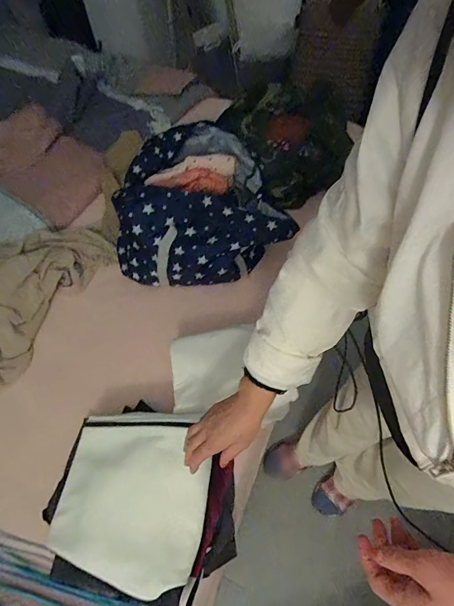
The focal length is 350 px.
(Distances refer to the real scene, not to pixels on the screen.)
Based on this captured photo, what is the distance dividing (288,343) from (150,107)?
1039 millimetres

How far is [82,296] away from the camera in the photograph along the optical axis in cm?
91.5

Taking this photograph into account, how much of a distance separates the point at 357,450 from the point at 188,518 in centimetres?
50.6

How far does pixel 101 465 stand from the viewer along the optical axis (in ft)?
2.041

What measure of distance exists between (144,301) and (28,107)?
0.798 m

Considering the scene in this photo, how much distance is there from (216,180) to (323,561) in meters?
1.308

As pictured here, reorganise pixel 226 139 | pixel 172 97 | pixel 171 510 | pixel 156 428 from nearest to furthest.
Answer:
pixel 171 510 < pixel 156 428 < pixel 226 139 < pixel 172 97

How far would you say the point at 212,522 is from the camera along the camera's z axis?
0.606m

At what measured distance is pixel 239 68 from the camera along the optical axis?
1.632m

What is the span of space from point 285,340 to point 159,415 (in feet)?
1.137

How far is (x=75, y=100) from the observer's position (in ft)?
3.919

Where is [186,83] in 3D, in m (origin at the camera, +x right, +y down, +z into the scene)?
(-0.141, -0.773, 1.223)

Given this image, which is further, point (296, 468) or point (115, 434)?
point (296, 468)

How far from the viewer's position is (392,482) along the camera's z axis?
0.699m

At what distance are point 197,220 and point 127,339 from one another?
13.78 inches

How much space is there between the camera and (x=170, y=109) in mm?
1204

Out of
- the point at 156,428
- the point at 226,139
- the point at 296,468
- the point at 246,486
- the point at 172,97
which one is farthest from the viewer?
the point at 172,97

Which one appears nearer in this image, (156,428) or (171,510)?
(171,510)

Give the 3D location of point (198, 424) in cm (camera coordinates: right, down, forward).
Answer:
(-4.3, 18.8, 53.6)

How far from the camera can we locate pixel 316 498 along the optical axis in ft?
3.339

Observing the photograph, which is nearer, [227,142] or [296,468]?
[227,142]

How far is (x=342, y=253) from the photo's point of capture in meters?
0.331

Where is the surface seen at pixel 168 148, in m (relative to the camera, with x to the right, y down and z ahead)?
(-0.146, -0.387, 0.872)
